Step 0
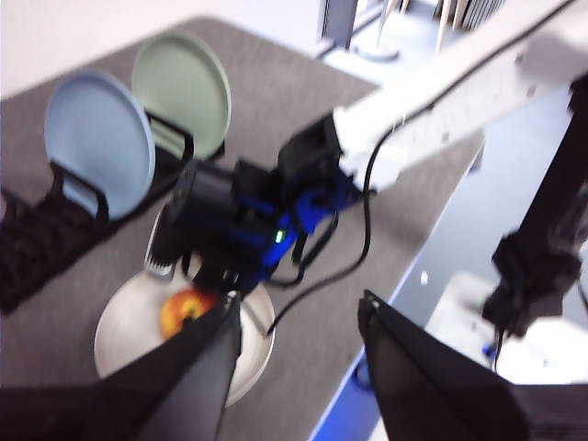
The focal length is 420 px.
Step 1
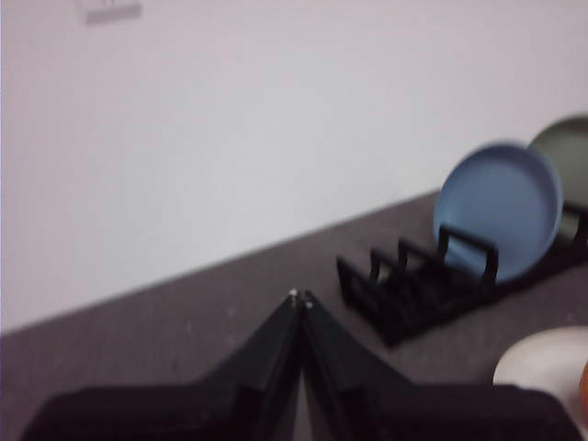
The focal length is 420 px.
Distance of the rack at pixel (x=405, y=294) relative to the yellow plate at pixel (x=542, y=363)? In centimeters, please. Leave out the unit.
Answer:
18.0
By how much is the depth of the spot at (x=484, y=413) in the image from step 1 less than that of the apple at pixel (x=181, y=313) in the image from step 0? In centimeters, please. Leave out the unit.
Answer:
43.4
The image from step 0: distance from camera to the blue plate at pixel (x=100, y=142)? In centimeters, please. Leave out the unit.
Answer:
59.1
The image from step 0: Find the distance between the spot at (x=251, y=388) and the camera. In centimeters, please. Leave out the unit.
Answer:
47.2
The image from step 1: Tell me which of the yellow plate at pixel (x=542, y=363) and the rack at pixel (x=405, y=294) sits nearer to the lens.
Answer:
yellow plate
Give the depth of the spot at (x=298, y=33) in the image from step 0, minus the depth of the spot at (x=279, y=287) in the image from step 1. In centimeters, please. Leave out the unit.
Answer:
87.9
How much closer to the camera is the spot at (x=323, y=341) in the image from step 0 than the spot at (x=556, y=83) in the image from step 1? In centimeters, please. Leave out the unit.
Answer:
50.3
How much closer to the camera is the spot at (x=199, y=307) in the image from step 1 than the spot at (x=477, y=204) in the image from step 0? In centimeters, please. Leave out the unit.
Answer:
110.6
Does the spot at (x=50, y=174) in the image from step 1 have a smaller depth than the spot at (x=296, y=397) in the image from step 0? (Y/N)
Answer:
N
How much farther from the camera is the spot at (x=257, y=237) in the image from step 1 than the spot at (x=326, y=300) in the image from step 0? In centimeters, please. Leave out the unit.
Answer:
29.9
